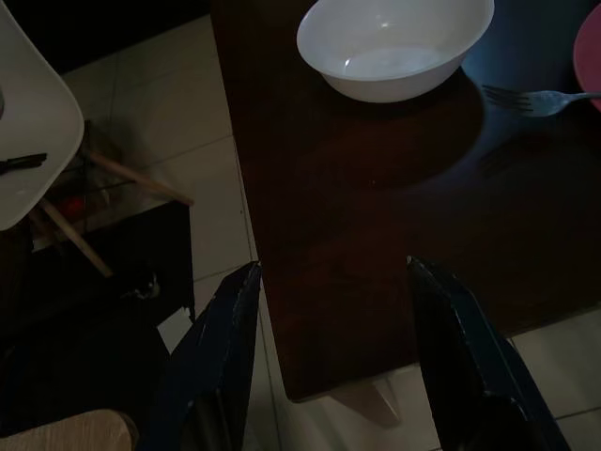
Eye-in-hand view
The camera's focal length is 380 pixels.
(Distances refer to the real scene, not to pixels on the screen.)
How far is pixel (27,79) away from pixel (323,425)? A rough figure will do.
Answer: 39 inches.
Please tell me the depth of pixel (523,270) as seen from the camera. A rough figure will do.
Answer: 9 inches.
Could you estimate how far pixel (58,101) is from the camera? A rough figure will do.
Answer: 34 inches.
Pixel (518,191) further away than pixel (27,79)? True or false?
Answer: False.
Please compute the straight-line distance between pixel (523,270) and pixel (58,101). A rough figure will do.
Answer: 39 inches.
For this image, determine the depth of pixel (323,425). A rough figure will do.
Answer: 31 inches.
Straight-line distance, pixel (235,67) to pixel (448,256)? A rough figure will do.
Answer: 12 inches.
